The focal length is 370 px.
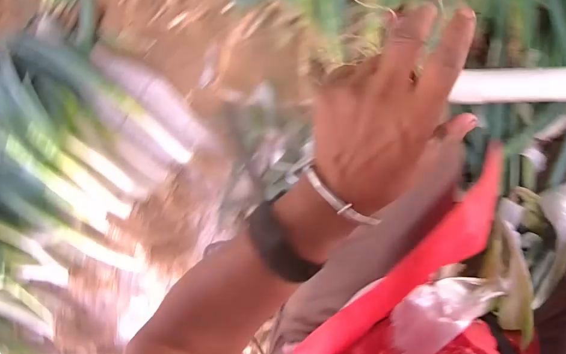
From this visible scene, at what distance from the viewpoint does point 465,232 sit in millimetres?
353

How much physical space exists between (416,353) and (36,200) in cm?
100.2

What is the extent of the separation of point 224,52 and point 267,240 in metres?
0.76

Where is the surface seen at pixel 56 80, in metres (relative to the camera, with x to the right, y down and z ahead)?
(-0.708, -0.297, 0.972)

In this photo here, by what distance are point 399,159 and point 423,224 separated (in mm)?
194

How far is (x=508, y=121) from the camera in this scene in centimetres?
65.4

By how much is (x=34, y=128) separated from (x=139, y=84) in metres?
0.33

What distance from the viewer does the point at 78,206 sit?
34.61 inches

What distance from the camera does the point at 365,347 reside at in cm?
35.1

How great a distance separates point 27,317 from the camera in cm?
82.9

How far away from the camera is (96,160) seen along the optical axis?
2.819ft

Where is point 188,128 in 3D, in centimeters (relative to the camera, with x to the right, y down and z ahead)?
(-23.5, -12.0, 90.1)

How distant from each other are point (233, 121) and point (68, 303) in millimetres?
670

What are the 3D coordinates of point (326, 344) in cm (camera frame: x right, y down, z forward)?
(4.5, 17.8, 36.3)

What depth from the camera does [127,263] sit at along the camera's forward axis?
2.760 feet

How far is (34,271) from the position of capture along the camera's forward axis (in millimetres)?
860

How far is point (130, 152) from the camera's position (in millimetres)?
899
